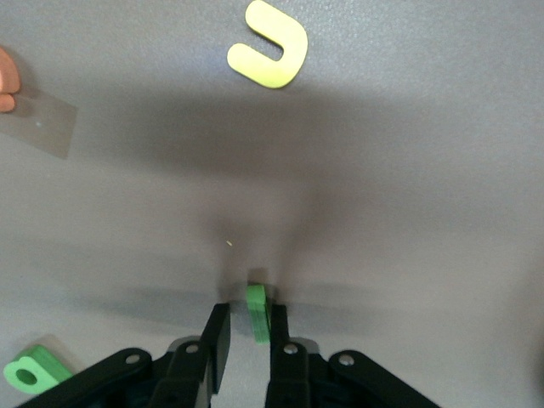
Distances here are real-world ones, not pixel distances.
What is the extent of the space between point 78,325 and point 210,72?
14.3 cm

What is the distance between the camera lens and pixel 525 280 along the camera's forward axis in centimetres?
14.9

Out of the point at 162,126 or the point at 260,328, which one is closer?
the point at 162,126

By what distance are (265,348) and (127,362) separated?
0.258 feet

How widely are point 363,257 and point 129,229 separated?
0.11 meters

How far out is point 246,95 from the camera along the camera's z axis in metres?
0.12

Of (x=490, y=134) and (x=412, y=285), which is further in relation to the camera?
(x=412, y=285)

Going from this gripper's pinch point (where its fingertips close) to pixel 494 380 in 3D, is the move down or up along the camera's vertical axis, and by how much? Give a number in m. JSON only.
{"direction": "down", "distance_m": 0.032}

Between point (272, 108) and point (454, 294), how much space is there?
0.391ft

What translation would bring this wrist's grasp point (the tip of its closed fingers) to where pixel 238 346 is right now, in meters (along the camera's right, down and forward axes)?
(-0.008, 0.013, 0.005)

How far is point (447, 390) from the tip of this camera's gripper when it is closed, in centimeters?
11.1

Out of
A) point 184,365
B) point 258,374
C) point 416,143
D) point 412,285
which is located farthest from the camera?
point 258,374

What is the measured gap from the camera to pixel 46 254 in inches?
6.05

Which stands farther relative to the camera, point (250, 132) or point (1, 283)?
point (1, 283)

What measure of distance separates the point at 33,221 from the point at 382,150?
156mm

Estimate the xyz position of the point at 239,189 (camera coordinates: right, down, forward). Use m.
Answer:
(-0.015, -0.007, 0.139)

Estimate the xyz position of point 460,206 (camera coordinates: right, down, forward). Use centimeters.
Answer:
(7.8, 0.1, 13.8)

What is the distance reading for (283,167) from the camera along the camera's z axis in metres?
0.14

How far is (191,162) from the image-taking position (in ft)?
0.44

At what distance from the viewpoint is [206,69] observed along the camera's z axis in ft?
0.40

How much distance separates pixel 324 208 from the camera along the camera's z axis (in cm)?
14.1

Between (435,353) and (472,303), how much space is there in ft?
0.11

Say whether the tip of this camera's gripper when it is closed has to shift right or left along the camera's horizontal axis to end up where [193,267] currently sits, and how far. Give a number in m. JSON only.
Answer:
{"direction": "left", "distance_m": 0.027}

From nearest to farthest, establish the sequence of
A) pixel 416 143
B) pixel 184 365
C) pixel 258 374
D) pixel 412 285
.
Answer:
pixel 184 365, pixel 416 143, pixel 412 285, pixel 258 374

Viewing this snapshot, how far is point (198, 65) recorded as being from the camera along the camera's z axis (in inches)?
4.80

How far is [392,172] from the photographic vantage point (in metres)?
0.13

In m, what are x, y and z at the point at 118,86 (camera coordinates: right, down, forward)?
(-0.060, -0.046, 0.126)
